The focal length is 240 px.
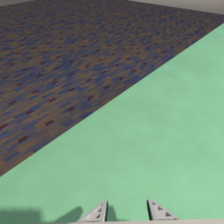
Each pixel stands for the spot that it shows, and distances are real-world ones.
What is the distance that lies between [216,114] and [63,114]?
4.405 ft

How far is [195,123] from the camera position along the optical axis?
13.94 inches

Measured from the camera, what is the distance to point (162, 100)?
406 millimetres

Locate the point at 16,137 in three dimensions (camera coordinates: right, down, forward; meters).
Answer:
(-0.564, 0.149, 1.437)

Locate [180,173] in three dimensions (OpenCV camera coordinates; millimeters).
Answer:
(80, 71, 275)

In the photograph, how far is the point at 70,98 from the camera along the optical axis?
1793mm

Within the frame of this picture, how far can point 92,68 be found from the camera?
2.225 meters

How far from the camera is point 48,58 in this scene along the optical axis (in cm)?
243.1

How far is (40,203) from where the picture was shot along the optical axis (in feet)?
0.807

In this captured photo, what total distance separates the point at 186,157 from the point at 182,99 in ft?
0.454

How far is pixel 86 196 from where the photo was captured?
0.251 meters

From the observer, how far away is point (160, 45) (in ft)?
9.001

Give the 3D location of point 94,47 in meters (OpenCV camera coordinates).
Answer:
(-0.197, -0.721, 2.685)

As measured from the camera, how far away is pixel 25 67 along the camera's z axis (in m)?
2.246
